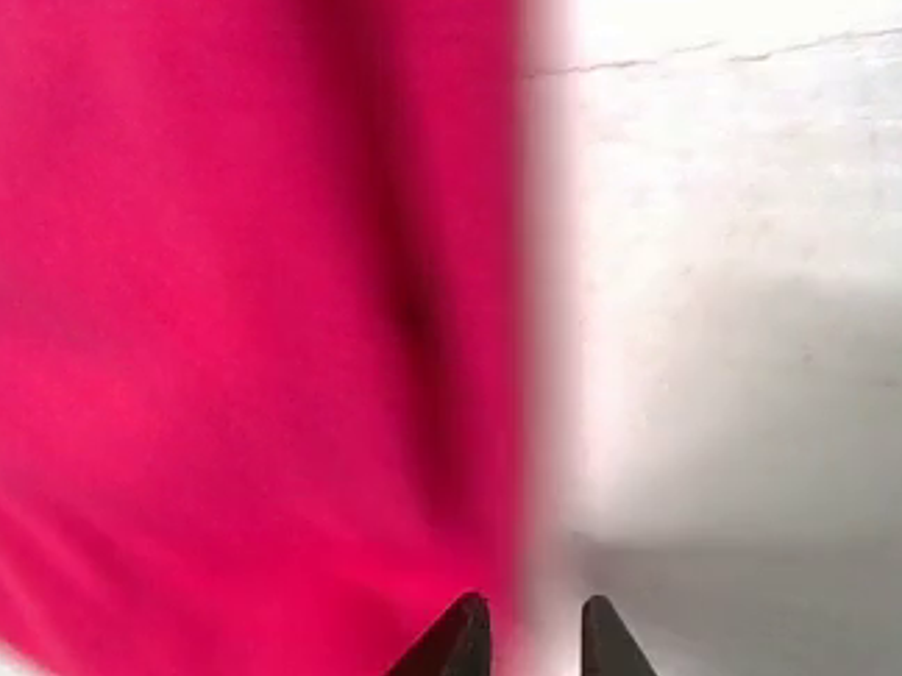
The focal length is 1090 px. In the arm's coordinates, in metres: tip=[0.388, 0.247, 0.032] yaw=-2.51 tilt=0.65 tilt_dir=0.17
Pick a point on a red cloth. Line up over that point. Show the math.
Red cloth: pixel (107, 115)
Going straight down, the gripper lands at: (593, 559)
Offset right in the picture ≈ -0.078 m
Offset up in the picture ≈ 0.054 m
Picture right, in the arm's axes = (cos(yaw), sin(yaw)) = (cos(-2.51), sin(-2.51)) = (-0.807, -0.590)
Picture up, in the arm's axes = (-sin(yaw), cos(yaw)) = (0.590, -0.807)
Move = offset right * picture right + offset up * picture up = -0.078 * (-0.807, -0.590) + 0.054 * (0.590, -0.807) = (0.095, 0.002) m
Goal = tip + move = (0.388, 0.247) + (0.095, 0.002) = (0.483, 0.249) m
Distance to move = sqrt(0.095^2 + 0.002^2) = 0.095 m
Lined up before moving (within 0.02 m)? 0.095 >= 0.02, so no
